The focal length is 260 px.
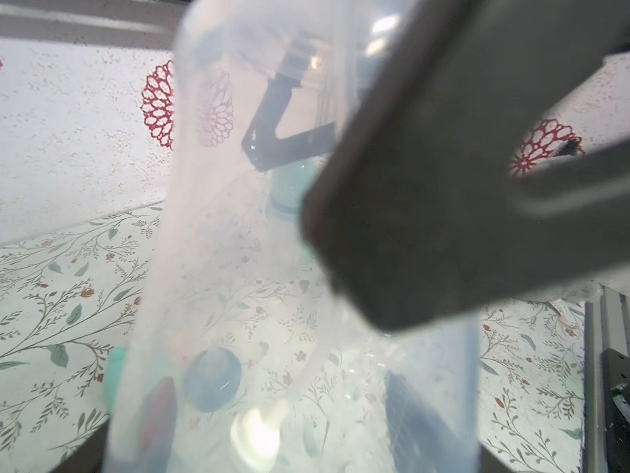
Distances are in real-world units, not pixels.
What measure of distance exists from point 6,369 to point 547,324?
741mm

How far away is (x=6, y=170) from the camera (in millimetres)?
353

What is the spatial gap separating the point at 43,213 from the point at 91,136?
0.15 meters

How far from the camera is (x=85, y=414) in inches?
9.52

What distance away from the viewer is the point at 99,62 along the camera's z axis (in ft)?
1.25

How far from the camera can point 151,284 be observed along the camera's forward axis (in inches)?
12.03

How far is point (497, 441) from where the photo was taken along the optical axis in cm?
31.5

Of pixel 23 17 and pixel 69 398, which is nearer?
pixel 69 398

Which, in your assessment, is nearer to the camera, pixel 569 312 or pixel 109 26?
pixel 109 26

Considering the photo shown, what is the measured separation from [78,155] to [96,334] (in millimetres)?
303

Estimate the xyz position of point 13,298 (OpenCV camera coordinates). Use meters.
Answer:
(-0.404, 0.078, 0.312)

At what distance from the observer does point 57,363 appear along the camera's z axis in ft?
0.88

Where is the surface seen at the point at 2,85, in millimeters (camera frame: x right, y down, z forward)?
(-431, -195, 315)

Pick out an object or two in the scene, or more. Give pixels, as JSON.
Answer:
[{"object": "clear bottle", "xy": [238, 265]}]

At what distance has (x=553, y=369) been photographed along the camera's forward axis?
406 millimetres

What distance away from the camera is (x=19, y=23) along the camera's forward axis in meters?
0.30

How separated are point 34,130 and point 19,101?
3.9cm

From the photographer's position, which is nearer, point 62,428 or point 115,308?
point 62,428
